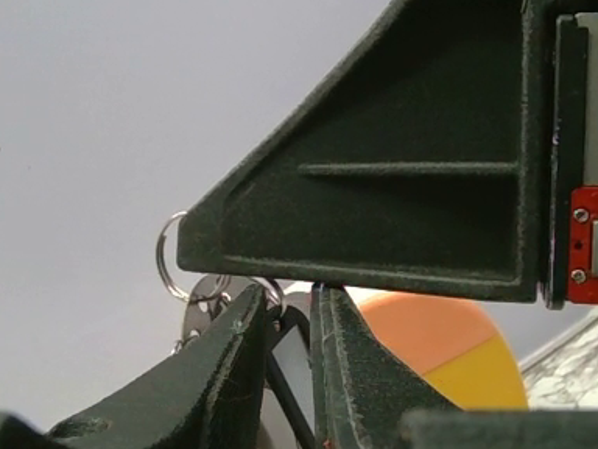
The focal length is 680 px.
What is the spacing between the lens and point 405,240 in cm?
13.8

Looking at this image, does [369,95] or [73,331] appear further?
[73,331]

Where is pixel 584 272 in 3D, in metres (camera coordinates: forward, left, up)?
(0.110, -0.047, -0.008)

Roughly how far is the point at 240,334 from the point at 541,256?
0.056 meters

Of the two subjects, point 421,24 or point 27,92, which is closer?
point 421,24

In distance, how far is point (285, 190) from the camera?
148mm

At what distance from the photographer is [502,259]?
5.09 inches

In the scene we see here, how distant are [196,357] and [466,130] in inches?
2.76

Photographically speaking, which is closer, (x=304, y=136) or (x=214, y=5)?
(x=304, y=136)

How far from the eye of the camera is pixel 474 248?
0.433 feet

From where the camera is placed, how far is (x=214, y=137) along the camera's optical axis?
700mm

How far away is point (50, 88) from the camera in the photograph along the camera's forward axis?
636 millimetres

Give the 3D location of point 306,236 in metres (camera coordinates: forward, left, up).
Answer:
(0.146, -0.002, -0.002)

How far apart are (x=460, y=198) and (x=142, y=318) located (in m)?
0.599

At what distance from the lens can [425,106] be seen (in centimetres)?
13.6

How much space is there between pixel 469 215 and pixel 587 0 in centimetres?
4.5

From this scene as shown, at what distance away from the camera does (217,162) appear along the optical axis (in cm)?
70.3
